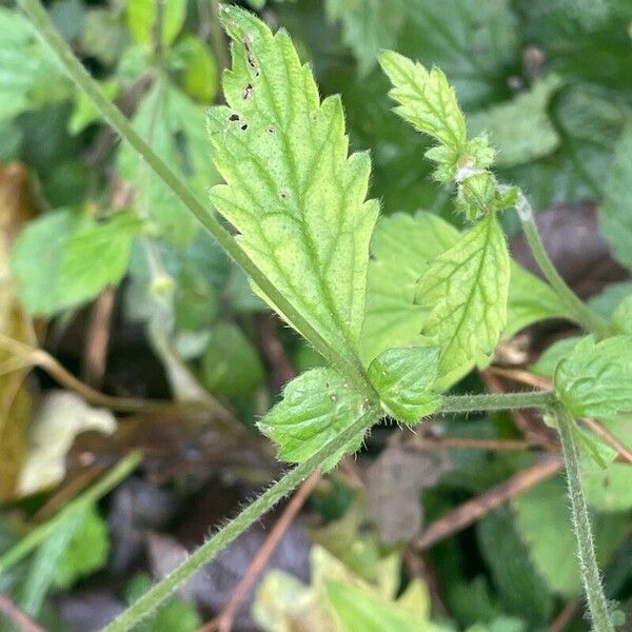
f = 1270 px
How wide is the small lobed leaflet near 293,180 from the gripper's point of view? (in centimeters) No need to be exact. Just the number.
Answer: 2
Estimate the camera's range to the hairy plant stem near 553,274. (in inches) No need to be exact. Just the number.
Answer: 7
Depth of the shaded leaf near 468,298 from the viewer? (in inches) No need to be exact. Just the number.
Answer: 6
